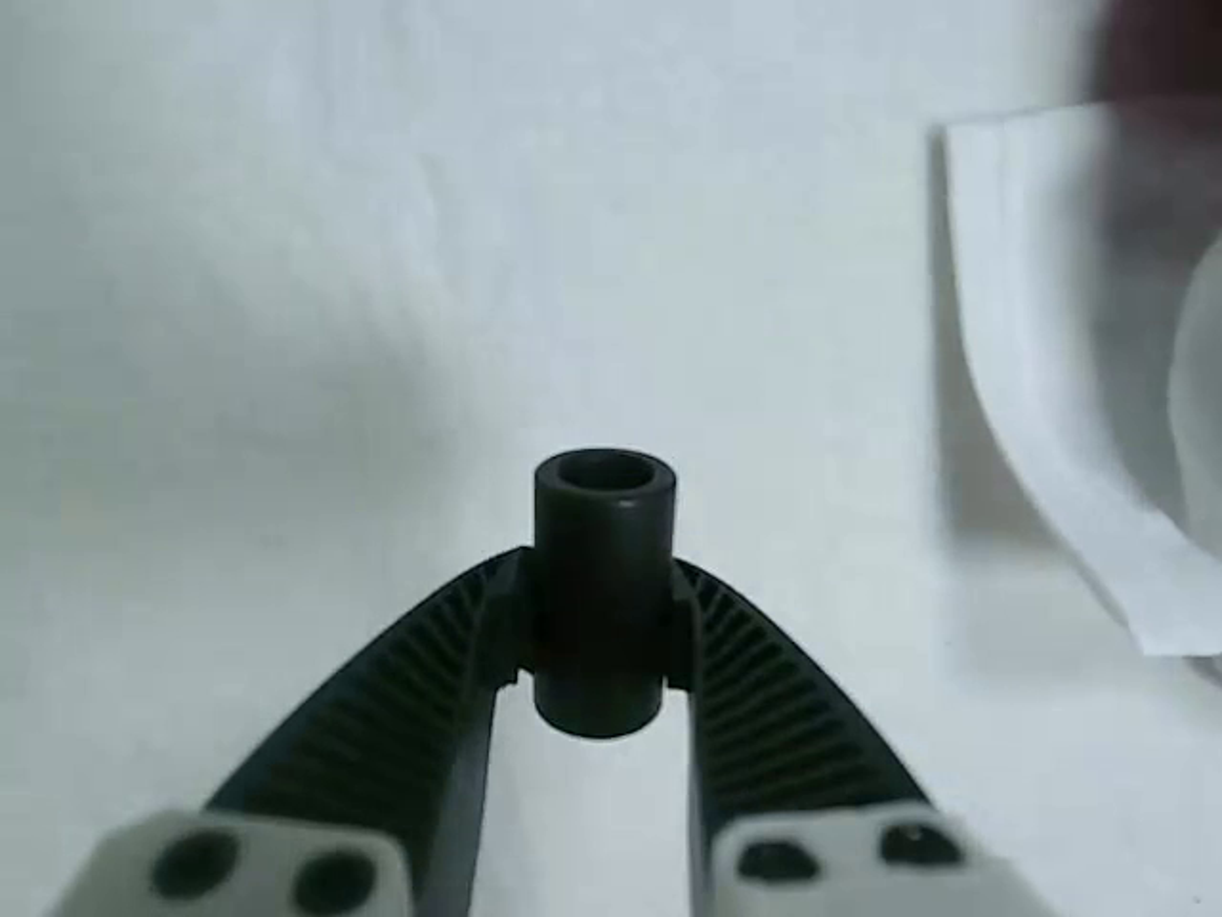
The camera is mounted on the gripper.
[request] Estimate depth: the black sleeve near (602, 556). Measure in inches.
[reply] 4.7 in from the camera.
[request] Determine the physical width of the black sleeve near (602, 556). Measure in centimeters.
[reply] I'd estimate 2.2 cm.
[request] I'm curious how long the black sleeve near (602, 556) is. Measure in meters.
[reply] About 0.044 m, I think.
